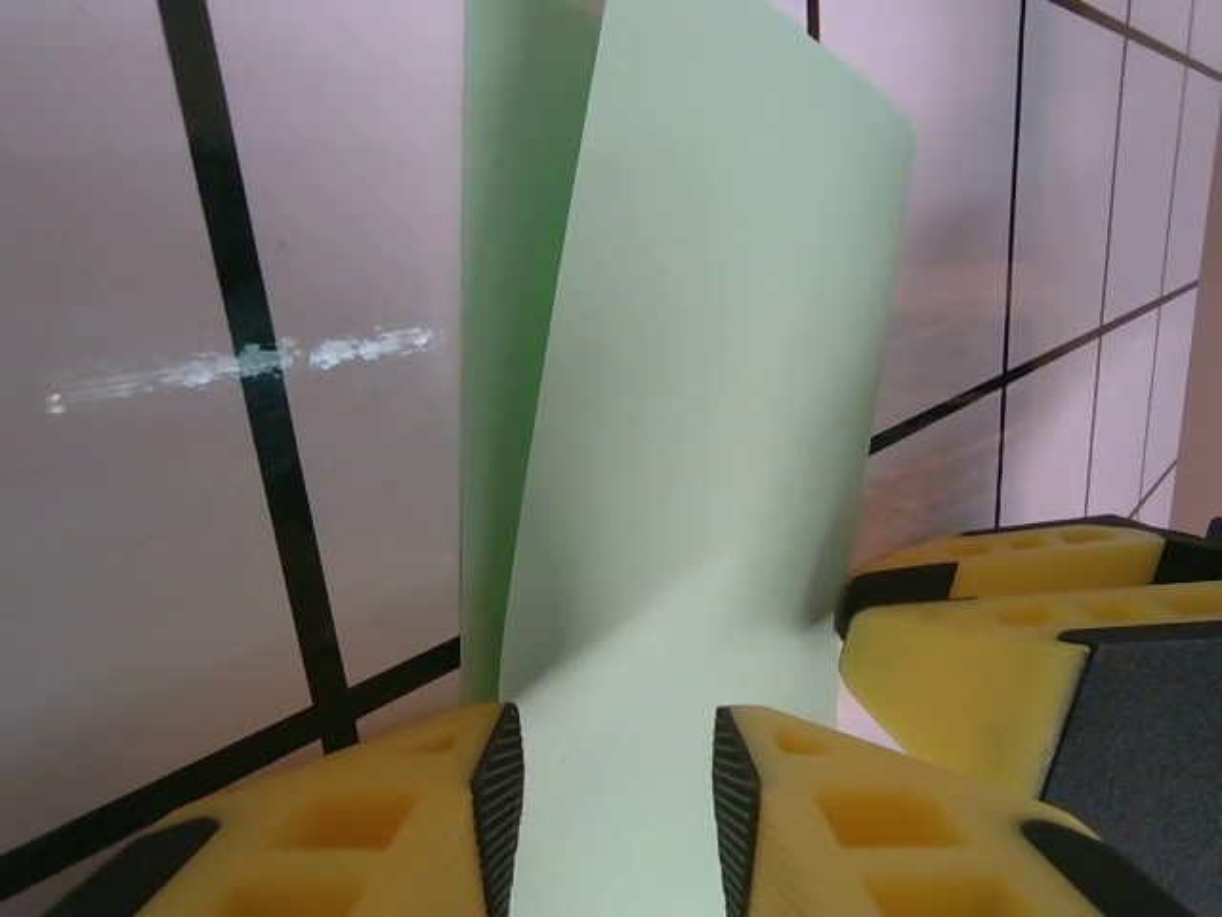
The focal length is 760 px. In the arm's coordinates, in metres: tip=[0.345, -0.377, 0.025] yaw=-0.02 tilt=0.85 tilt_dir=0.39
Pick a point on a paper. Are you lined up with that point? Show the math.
Paper: pixel (715, 335)
Going straight down, the gripper lands at: (546, 702)
Offset right in the image ≈ 0.034 m
Offset up in the image ≈ 0.050 m
Image right, in the arm's axes = (cos(yaw), sin(yaw)) = (cos(-0.02), sin(-0.02)) = (1.000, -0.020)
Image up, in the arm's axes = (-sin(yaw), cos(yaw)) = (0.020, 1.000)
Move = offset right × image right + offset up × image up = 0.034 × (1.000, -0.020) + 0.050 × (0.020, 1.000) = (0.035, 0.049) m
Target = tip + move = (0.345, -0.377) + (0.035, 0.049) = (0.380, -0.328) m
Length of the move = √(0.035² + 0.049²) = 0.060 m
Lined up (within 0.02 m)? 0.060 ≥ 0.02, so no
